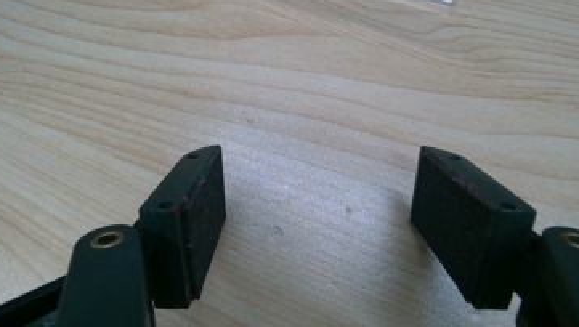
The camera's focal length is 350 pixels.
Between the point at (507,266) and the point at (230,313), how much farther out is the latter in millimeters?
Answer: 28 millimetres.
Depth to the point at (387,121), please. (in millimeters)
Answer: 122 millimetres.
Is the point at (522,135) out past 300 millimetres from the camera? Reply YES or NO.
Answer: NO.
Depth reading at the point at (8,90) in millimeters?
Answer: 130 millimetres.
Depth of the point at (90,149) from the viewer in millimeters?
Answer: 117 millimetres.
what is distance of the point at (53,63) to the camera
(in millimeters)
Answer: 137 millimetres.
